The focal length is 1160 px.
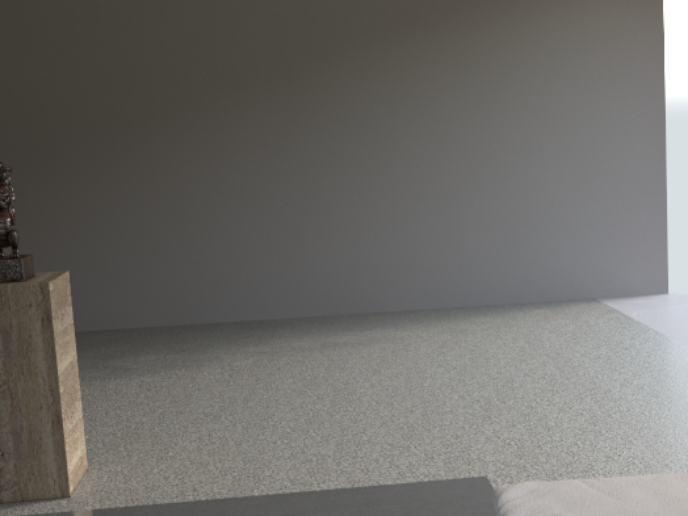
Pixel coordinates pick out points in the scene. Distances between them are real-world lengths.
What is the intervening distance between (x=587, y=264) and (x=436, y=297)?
1.00 meters

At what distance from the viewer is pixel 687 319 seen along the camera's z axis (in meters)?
6.40

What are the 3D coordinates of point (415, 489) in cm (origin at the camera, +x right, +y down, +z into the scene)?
(22, 73, 363)

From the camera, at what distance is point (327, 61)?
7186 mm

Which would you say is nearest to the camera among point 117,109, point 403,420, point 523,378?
point 403,420

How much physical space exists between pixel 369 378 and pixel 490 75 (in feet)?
8.69

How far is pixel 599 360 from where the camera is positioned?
544 centimetres

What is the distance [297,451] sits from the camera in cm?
419

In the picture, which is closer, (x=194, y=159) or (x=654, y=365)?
(x=654, y=365)

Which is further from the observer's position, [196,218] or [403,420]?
[196,218]

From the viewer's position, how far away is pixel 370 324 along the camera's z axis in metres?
6.88

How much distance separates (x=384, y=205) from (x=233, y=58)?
49.7 inches

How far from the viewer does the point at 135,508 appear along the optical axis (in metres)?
3.65

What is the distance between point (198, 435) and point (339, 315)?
2.86 m

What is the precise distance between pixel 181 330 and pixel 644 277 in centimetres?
294

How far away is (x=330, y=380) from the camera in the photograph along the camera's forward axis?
17.7ft

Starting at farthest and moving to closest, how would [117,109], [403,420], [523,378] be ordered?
[117,109] > [523,378] > [403,420]

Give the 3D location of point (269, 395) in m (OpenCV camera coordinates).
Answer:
(-0.32, 0.60, 5.13)

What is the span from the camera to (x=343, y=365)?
18.7ft

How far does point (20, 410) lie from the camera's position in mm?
3777

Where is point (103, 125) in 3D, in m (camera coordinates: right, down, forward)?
(-1.42, -0.78, 7.17)

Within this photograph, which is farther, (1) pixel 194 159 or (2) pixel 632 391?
(1) pixel 194 159

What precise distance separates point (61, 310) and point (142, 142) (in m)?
3.42
